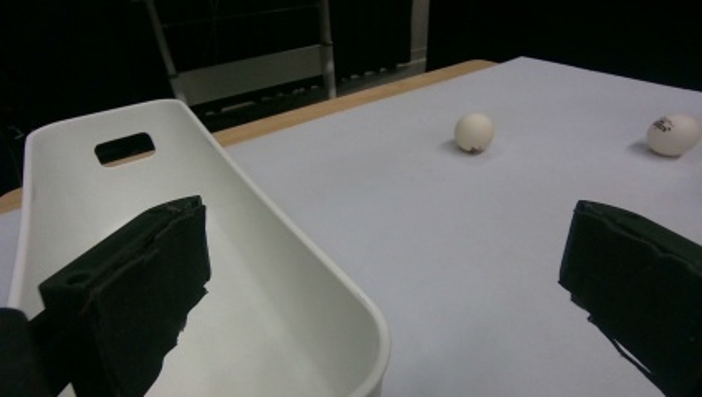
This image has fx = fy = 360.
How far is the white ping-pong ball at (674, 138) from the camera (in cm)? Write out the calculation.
Actual size ≈ 3.9 cm
Edges: (674, 114), (674, 156)
Size in pixels = 156 − 114 = 42 px
Distance = focal length × actual size / size in pixels = 360 × 3.9 / 42 = 33.4 cm
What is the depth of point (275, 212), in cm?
15.7
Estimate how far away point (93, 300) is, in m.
0.05
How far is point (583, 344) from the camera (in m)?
0.20
